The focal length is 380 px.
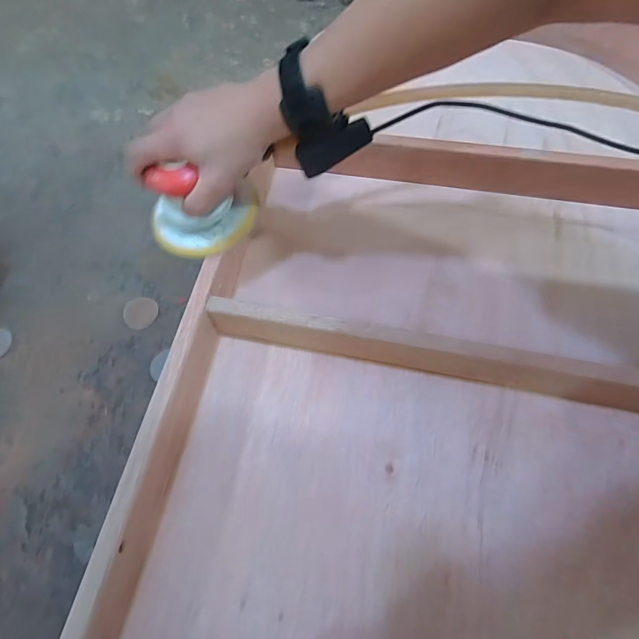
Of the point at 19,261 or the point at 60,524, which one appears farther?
the point at 19,261

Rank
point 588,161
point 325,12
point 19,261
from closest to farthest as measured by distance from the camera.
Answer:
1. point 588,161
2. point 19,261
3. point 325,12

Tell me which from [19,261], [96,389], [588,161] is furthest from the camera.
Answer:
[19,261]

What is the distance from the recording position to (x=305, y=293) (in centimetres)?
44.3

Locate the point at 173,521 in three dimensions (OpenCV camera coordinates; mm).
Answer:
(-132, 182, 340)

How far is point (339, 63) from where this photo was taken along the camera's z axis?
27.7cm

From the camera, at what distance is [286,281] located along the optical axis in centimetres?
44.9

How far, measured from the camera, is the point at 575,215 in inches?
19.07

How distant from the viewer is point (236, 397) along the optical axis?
402 millimetres

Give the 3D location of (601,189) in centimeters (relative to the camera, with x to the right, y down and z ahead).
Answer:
(33.1, -15.3, 46.6)

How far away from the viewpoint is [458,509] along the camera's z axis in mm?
345

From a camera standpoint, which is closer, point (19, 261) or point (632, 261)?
point (632, 261)

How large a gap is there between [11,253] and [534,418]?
166.7 centimetres

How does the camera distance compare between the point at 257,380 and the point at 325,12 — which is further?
the point at 325,12

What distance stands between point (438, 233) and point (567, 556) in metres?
0.345

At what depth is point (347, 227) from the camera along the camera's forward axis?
485 millimetres

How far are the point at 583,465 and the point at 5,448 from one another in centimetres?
136.4

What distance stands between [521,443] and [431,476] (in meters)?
0.096

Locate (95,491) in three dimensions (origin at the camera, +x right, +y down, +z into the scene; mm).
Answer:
(-636, 486, 1067)

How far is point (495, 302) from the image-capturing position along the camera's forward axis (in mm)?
432

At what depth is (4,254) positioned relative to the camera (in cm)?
134.0

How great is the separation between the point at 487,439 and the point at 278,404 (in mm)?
208

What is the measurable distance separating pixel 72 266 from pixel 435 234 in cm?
138.4
